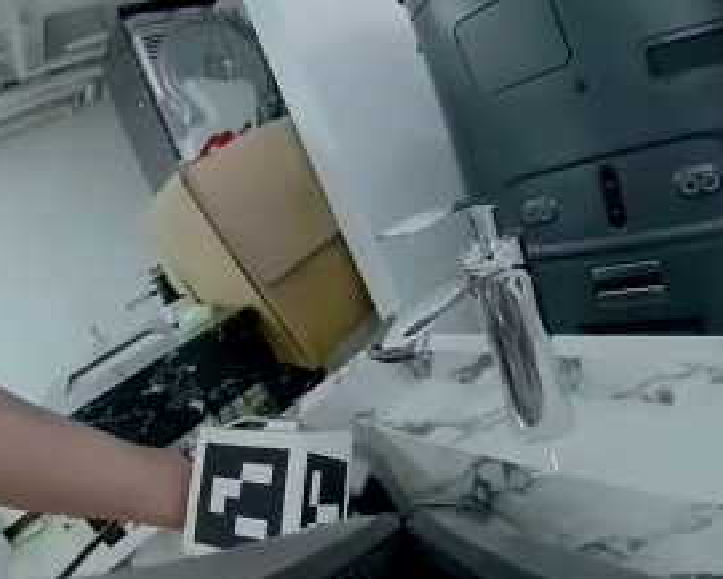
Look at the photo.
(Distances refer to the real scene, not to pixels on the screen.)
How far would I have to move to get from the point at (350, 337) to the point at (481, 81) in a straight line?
57.4 centimeters
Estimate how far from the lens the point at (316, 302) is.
82.8 centimeters
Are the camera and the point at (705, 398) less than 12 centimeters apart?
nope
